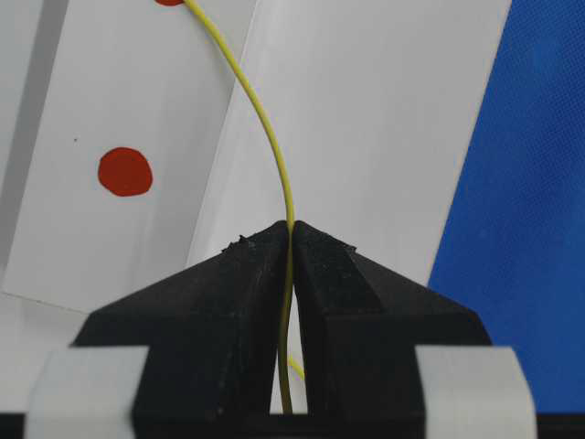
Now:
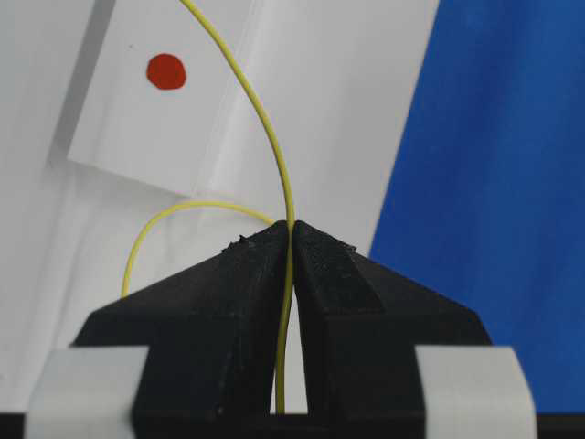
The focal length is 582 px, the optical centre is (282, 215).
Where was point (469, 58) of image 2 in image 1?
[538, 114]
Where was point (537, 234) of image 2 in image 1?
out of view
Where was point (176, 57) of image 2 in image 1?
[138, 151]
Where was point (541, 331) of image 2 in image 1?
out of view
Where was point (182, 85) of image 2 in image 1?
[148, 189]
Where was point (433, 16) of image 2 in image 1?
[492, 58]
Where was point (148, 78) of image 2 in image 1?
[101, 182]
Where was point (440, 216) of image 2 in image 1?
[492, 321]
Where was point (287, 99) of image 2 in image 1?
[293, 182]
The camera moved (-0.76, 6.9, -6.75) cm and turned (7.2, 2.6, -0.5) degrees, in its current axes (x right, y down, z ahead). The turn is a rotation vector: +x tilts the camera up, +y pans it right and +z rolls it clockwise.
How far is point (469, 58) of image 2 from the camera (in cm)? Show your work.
In image 1: (538, 114)
Lens distortion: small
With the camera's turn undone = (538, 114) rotated by (-7.2, -2.6, 0.5) degrees = (504, 191)
Disparity in y = 191 − 58 = 133 px
Pixels from centre = 191 − 215 = -24 px
Depth = (focal length × move down − pixels from centre × move ahead) / disparity = (582 × 6.9 − (-24) × (-6.75)) / 133 = (4015.8 − 162) / 133 = 3853.8 / 133 = 29.0 cm
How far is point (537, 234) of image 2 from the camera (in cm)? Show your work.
In image 1: out of view, so can't triangulate
Depth by eye ≈ 29.3 cm
